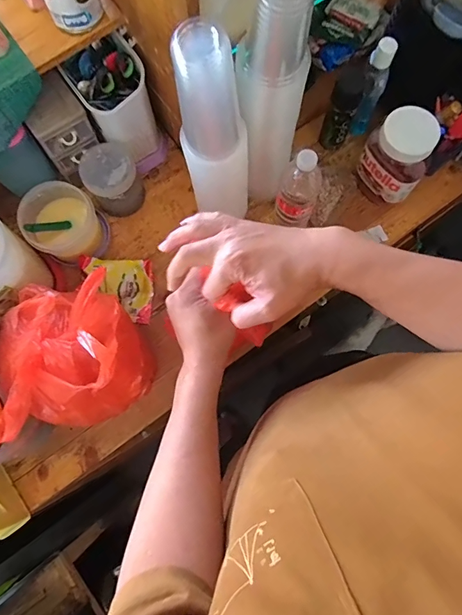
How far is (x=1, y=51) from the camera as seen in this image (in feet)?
1.825

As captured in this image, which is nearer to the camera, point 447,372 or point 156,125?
point 447,372

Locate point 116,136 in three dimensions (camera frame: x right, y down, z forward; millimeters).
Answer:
(-190, -283, 662)

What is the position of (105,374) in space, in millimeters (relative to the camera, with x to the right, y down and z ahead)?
(-139, 74, 440)

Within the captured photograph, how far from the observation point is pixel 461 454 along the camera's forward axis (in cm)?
23.8

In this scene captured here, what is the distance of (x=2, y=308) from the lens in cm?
61.9

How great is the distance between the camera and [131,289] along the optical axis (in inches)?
27.41

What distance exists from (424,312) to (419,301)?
1.3 cm

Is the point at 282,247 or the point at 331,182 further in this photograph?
the point at 331,182

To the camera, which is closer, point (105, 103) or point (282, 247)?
point (282, 247)

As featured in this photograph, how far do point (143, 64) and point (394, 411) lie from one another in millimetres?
614

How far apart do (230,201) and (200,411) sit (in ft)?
1.308

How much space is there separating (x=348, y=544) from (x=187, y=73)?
442 millimetres

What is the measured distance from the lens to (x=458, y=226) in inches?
43.12

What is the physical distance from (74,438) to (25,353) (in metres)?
0.237

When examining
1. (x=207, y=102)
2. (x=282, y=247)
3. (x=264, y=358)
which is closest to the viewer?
(x=282, y=247)

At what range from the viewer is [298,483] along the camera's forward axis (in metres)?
0.278

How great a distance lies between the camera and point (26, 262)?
0.620m

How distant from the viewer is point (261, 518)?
25.9 centimetres

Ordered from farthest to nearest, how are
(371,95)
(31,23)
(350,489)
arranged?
(371,95), (31,23), (350,489)

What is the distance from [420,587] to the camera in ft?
0.567

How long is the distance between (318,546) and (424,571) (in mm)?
56

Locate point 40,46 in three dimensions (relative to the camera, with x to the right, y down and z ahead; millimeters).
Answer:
(-275, -378, 581)
